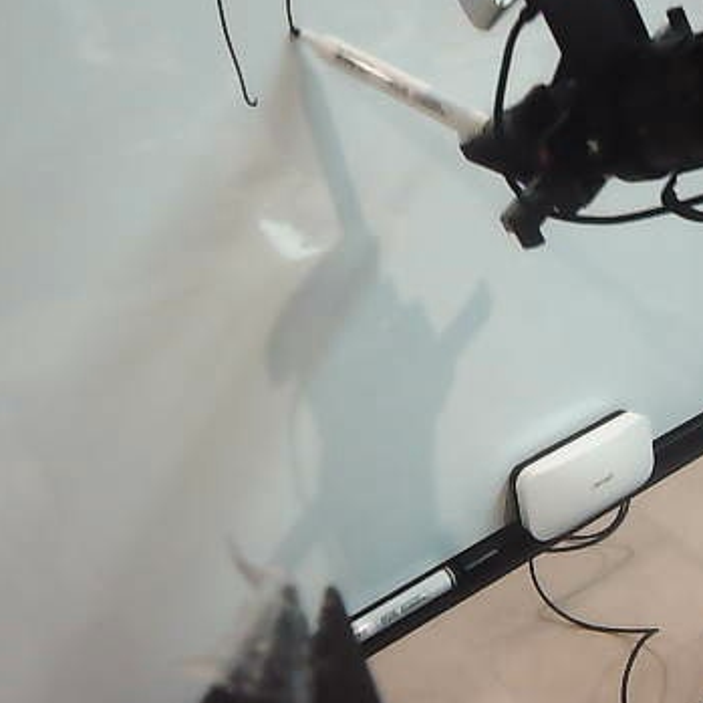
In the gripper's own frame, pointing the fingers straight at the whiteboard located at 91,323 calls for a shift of 16.2 cm left and 20.0 cm down.
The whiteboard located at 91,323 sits 44.2 cm from the gripper's fingertips.
